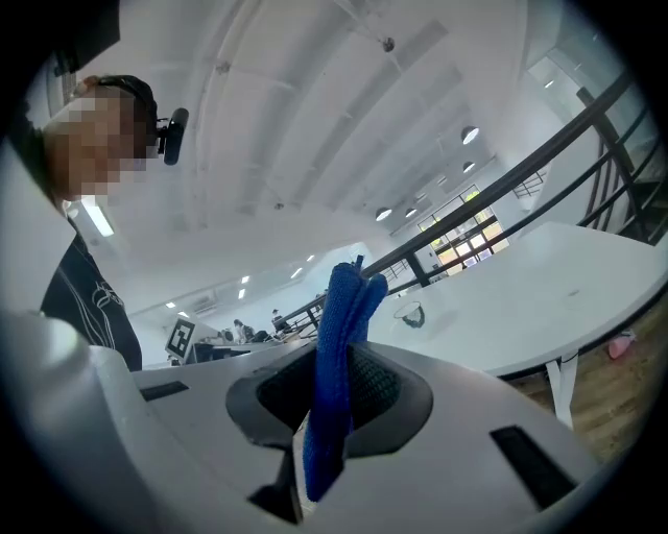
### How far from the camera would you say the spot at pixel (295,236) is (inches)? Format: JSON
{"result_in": 174.9}

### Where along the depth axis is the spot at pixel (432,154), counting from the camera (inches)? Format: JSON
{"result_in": 181.5}

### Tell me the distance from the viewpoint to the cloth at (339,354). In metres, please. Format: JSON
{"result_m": 0.094}

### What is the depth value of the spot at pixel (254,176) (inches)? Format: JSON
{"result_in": 113.4}

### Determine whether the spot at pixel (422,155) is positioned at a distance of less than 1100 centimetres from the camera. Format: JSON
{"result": true}

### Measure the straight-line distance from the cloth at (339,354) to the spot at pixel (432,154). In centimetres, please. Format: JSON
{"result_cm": 713.0}

